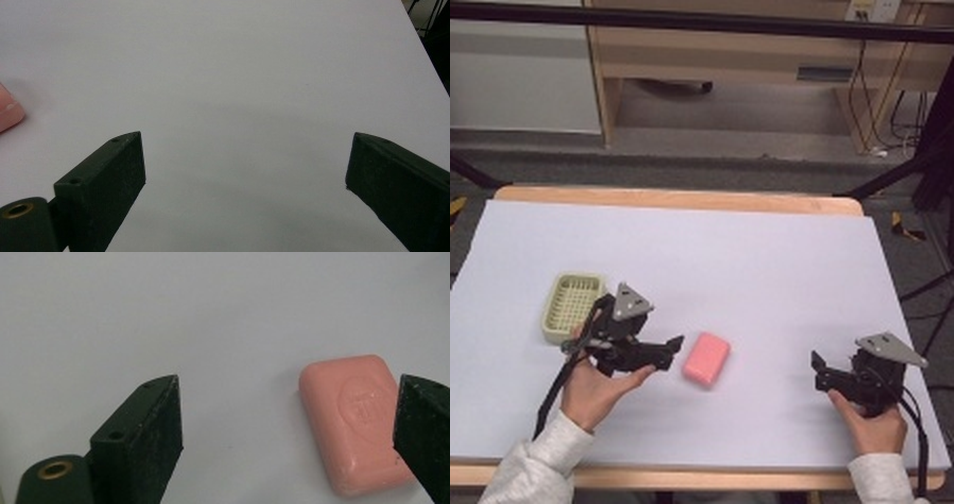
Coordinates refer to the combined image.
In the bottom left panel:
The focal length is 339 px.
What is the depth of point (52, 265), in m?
0.276
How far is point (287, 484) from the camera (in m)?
0.188
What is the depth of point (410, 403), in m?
0.093
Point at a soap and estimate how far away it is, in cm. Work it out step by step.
Position in the image: (354, 420)
Edge pixels: (340, 358), (372, 491)
Span in the image = √((372 − 340)² + (491 − 358)²) = 137 px
Physical span ≈ 7.6 cm
Distance = focal length × physical span ÷ span in the image = 339 × 7.6 ÷ 137 = 18.8 cm
